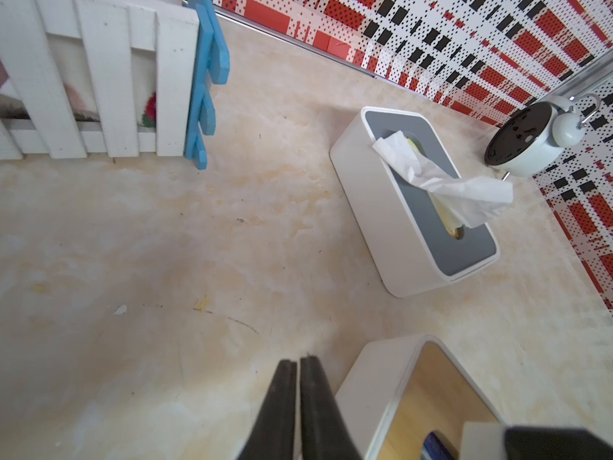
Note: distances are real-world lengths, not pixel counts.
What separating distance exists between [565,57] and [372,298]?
2.222ft

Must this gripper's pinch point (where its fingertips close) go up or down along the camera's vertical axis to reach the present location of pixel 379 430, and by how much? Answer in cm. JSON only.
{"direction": "down", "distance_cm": 5.1}

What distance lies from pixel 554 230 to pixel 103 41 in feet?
2.48

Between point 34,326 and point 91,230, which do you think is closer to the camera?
point 34,326

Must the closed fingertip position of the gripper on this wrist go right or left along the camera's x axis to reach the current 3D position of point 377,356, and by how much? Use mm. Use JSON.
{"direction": "right", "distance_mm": 58}

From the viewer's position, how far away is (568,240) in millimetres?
571

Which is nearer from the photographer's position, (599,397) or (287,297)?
(287,297)

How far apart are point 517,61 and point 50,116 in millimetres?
742

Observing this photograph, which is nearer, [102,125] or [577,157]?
[102,125]

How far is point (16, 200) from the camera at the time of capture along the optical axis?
14.8 centimetres

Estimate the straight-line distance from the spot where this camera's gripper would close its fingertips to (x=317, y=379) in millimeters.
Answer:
19

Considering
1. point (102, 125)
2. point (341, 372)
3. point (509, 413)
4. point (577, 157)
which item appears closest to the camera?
point (102, 125)

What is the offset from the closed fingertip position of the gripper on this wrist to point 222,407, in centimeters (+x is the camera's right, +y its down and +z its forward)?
(-4.9, 5.4, 6.4)

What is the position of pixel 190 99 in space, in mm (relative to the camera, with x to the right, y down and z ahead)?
(-76, -80, 166)

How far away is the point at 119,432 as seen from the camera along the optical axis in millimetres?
133

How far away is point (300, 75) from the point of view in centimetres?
34.0

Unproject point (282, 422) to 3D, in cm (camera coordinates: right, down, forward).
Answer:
(-0.6, 4.5, 6.6)

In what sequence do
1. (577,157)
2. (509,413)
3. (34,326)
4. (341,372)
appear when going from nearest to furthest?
(34,326)
(341,372)
(509,413)
(577,157)

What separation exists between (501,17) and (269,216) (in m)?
0.54

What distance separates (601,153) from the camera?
58.3cm

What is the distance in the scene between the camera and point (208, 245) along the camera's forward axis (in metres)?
0.19

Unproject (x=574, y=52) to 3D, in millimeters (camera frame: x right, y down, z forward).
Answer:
(539, -336, 540)

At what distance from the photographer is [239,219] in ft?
0.71

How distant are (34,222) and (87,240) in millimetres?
29

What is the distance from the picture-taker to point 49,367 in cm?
13.0

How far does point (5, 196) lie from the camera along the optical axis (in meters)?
0.15

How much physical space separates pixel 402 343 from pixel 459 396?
1.77 inches
